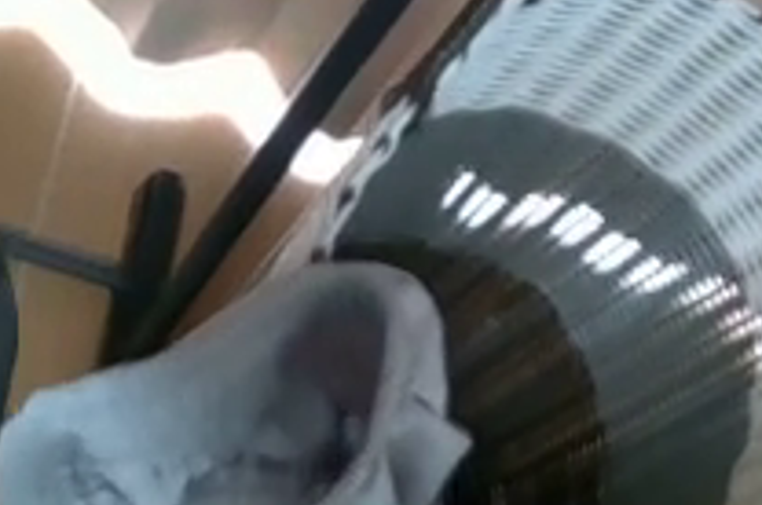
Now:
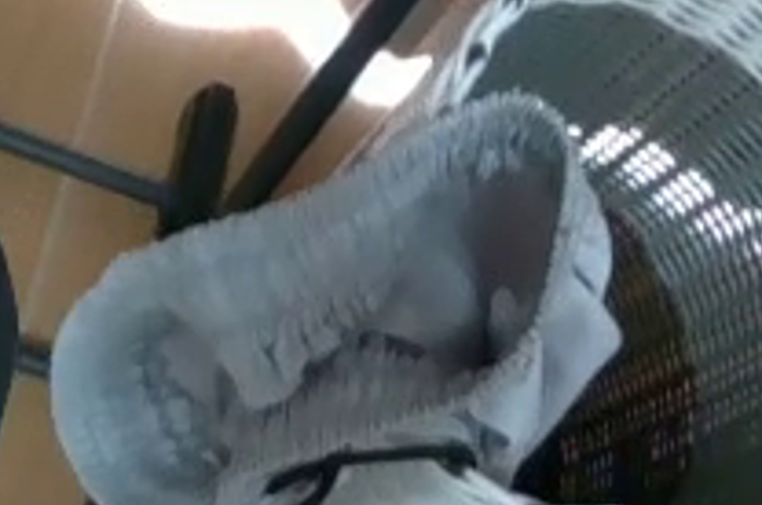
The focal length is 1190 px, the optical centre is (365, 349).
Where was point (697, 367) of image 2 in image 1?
[609, 425]
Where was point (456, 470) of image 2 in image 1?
out of view
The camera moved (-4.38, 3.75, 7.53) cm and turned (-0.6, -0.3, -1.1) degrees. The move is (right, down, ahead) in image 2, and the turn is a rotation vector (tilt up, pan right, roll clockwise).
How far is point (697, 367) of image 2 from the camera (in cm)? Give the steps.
In image 1: (609, 425)
Lens distortion: small
With the camera's turn undone = (609, 425) rotated by (0.6, 0.3, 1.1) degrees = (614, 417)
Disparity in x = 614 - 697 = -83 px
Pixels from centre = 614 - 365 = 249 px
Depth = (focal length · move right - pixels from centre · move ahead) / disparity = (1190 · (-4.38) - 249 · 7.53) / (-83) = (-5212.2 - 1874.97) / (-83) = -7087.17 / (-83) = 85.4 cm
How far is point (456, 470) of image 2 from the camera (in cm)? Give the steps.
In image 1: out of view, so can't triangulate
Depth by eye ≈ 38.2 cm
